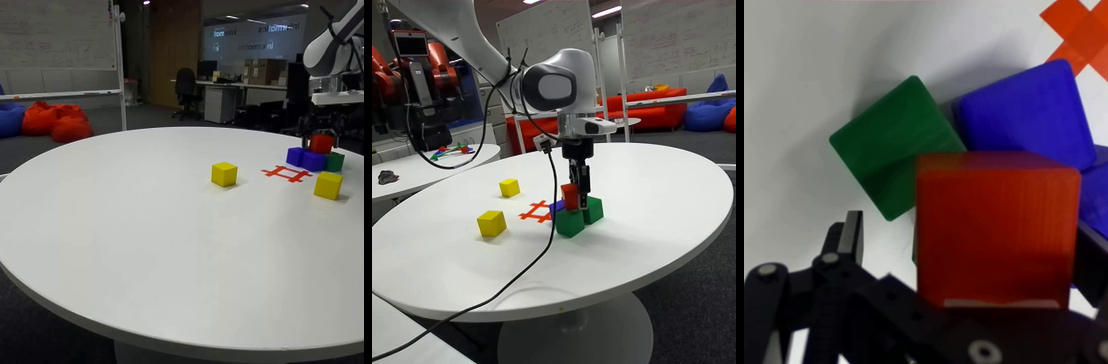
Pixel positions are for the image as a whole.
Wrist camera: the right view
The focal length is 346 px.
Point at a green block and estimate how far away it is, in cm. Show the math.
Location: (893, 141)
Edge pixels: (857, 181), (945, 117)
Apparent size = √((945 − 857)² + (181 − 117)²) = 109 px
Actual size ≈ 4.9 cm
Distance = focal length × actual size ÷ apparent size = 346 × 4.9 ÷ 109 = 15.6 cm
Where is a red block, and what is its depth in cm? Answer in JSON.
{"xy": [999, 228], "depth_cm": 11.0}
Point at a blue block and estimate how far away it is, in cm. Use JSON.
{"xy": [1024, 114], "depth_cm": 14.8}
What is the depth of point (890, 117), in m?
0.153
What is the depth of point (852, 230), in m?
0.139
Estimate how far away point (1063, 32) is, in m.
0.185
